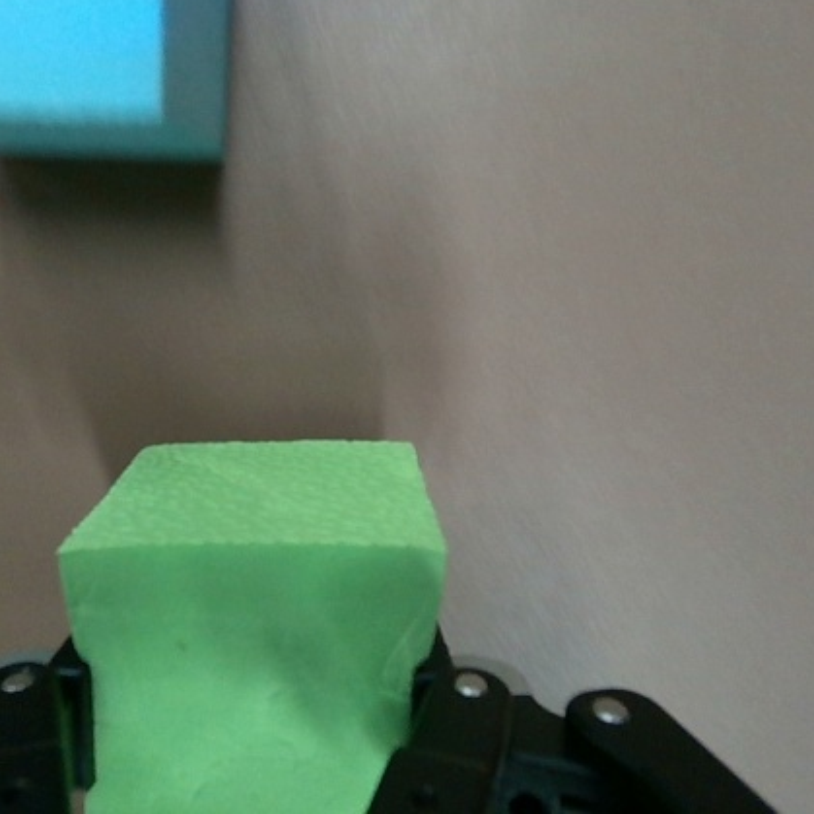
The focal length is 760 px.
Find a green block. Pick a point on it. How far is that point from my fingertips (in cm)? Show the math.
Where the fingertips would meet: pixel (267, 640), depth ≈ 16.4 cm
Green block: pixel (255, 581), depth ≈ 11.3 cm
Ahead = object depth − fingertip depth = 11.3 − 16.4 = -5.1 cm
Right of the fingertips ≈ 0.1 cm
Down from the fingertips ≈ -2.8 cm
Total distance = √(ahead² + right² + down²) = √((-5.1)² + 0.1² + (-2.8)²) = 5.8 cm
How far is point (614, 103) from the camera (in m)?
0.176
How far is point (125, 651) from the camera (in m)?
0.117
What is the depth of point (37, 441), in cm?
19.8
